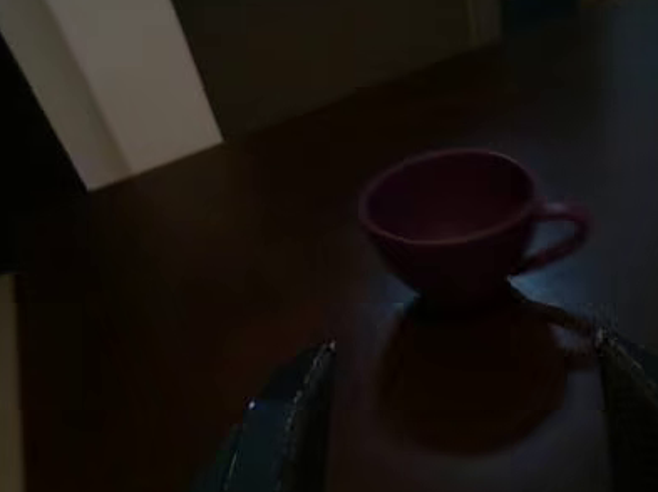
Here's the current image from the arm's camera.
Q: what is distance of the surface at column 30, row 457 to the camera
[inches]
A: 14 inches
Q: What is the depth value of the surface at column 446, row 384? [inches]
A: 12 inches
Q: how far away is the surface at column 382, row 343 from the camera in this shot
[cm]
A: 35 centimetres
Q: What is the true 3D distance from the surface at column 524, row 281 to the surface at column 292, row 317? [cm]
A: 13 centimetres
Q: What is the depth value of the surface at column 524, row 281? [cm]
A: 36 centimetres
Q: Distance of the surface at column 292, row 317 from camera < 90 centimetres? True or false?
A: true
